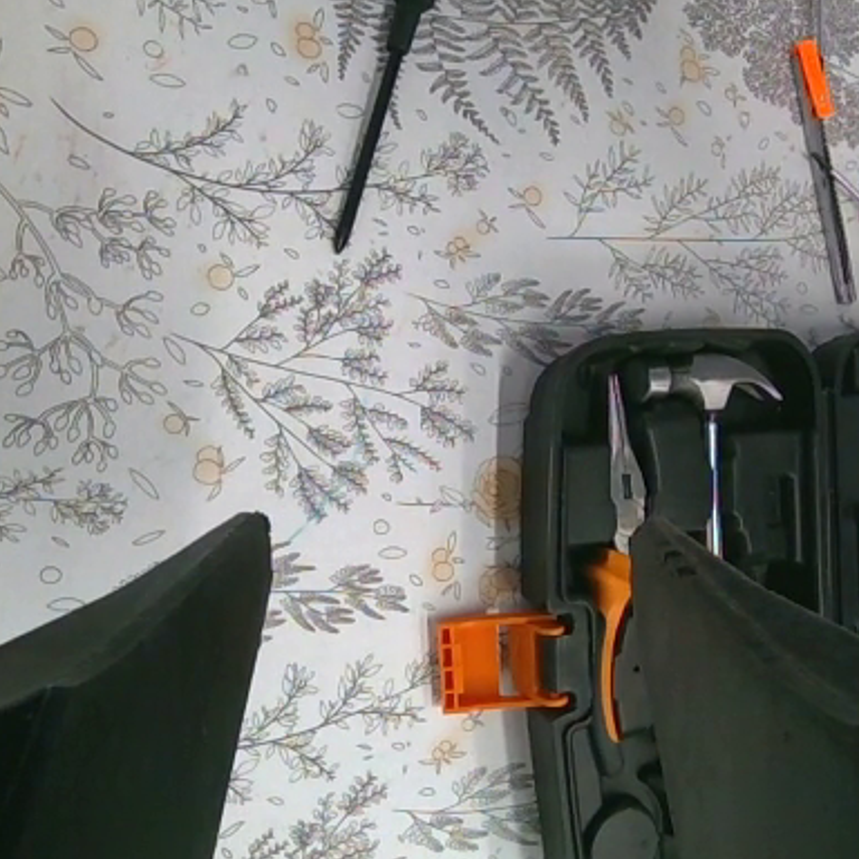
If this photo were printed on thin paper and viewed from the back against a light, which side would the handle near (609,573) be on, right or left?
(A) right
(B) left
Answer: (B) left
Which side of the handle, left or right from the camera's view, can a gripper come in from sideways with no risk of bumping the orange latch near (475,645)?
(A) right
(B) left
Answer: (A) right
